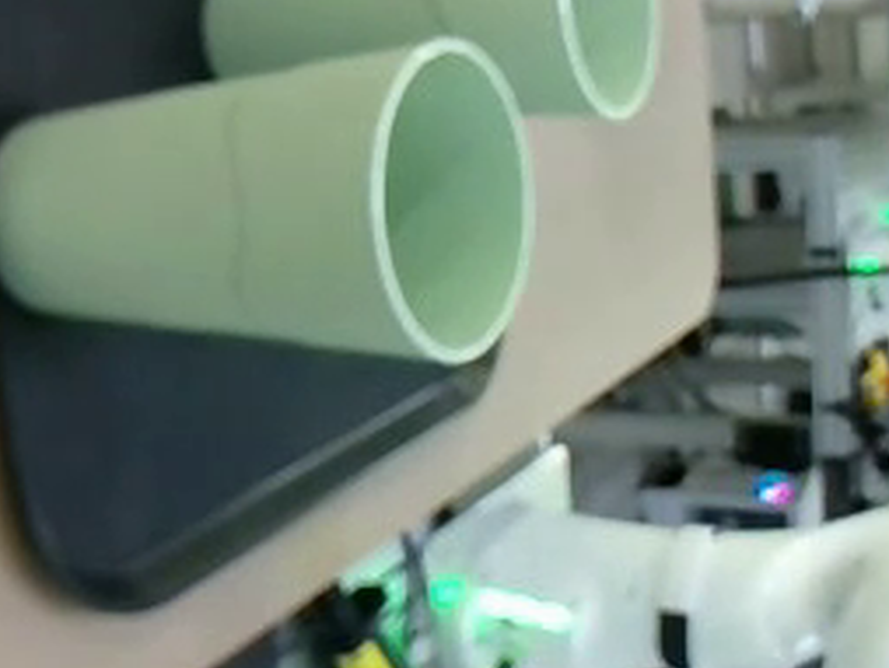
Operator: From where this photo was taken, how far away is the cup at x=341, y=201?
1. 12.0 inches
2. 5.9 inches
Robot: 1.
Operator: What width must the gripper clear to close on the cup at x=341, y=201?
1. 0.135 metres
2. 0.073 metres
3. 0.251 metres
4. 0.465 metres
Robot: 2.
